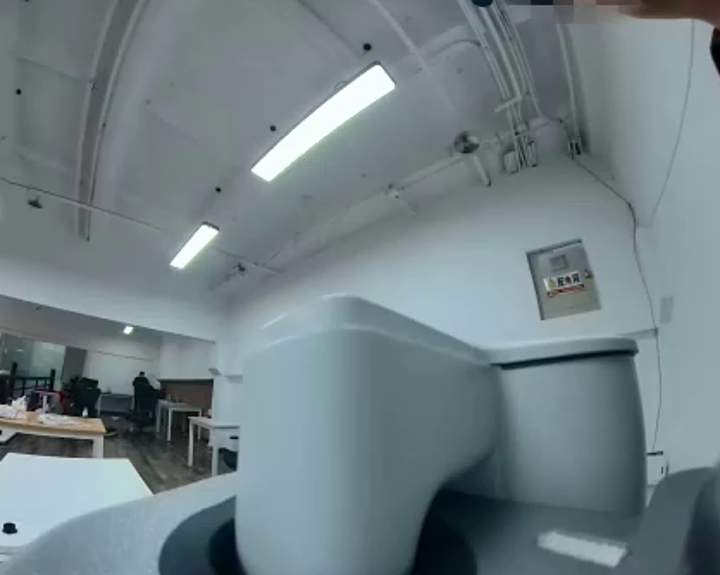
Operator: Measured from the camera, is the surface at (180, 352) farther than the surface at (355, 278)? (Y/N)
Robot: Y
Operator: Please estimate how far the surface at (407, 121) lies from the surface at (453, 195). Reply in plain English.
Robot: The straight-line distance between the surface at (407, 121) and the surface at (453, 195) is 0.86 m.
Operator: Please estimate how far the surface at (355, 278) lies from the surface at (223, 286). Reply in plain English.
Robot: The straight-line distance between the surface at (355, 278) and the surface at (223, 286) is 2.82 m.
Operator: i need the depth for the surface at (453, 195)
Reply in plain English.
Robot: The range from the camera to the surface at (453, 195) is 2.64 m.
Operator: How far back from the lens is the surface at (124, 432)? Reply in plain English.
Robot: The z-distance from the camera to the surface at (124, 432) is 3.35 m.
Operator: Can you tell how far the surface at (407, 121) is from the camera? Reply in plain English.
Robot: As far as I can tell, the surface at (407, 121) is 2.14 m from the camera.
